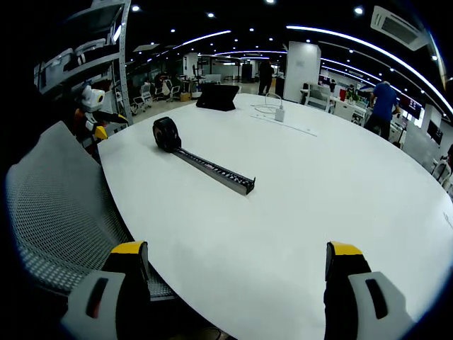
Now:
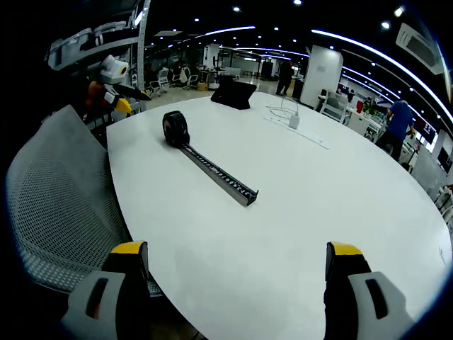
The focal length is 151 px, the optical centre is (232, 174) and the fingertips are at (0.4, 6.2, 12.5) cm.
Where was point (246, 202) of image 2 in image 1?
[245, 190]
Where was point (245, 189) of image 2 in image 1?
[242, 179]
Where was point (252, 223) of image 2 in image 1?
[251, 212]
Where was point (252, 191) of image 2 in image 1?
[249, 180]
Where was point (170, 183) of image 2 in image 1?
[168, 184]
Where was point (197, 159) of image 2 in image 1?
[191, 159]
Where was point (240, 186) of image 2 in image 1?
[236, 177]
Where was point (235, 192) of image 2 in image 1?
[232, 183]
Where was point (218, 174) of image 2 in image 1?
[213, 170]
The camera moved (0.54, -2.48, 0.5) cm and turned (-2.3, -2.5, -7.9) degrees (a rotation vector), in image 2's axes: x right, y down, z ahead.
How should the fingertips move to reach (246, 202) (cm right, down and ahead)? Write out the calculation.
In image 1: (245, 190)
Lens distortion: small
With the camera's turn undone = (245, 190) rotated by (2.3, 2.5, 7.9) degrees = (250, 186)
Parallax in y = 186 − 202 = -16 px
Pixels from centre = 186 − 174 = 12 px
Depth = (focal length × move down − pixels from centre × move ahead) / parallax = (151 × (-2.48) − 12 × 0.5) / (-16) = (-374.48 − 6) / (-16) = -380.48 / (-16) = 23.8 cm
Right of the camera ≈ 2.4 cm
Down from the camera ≈ 4.5 cm
From the fingertips = (right, down, depth) − fingertips = (2.4, 4.5, 23.8) − (0.4, 6.2, 12.5) = (2.0, -1.7, 11.3) cm
Between the fingers? no
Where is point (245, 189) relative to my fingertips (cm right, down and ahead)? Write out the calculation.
In image 1: (242, 179)
Lens distortion: small
With the camera's turn undone = (242, 179) rotated by (2.3, 2.5, 7.9) degrees = (248, 175)
Parallax in y = 175 − 189 = -14 px
Pixels from centre = 175 − 174 = 1 px
Depth = (focal length × move down − pixels from centre × move ahead) / parallax = (151 × (-2.48) − 1 × 0.5) / (-14) = (-374.48 − 0.5) / (-14) = -374.98 / (-14) = 26.8 cm
Right of the camera ≈ 2.5 cm
Down from the camera ≈ 2.7 cm
From the fingertips = (right, down, depth) − fingertips = (2.5, 2.7, 26.8) − (0.4, 6.2, 12.5) = (2.1, -3.5, 14.3) cm
Between the fingers? no
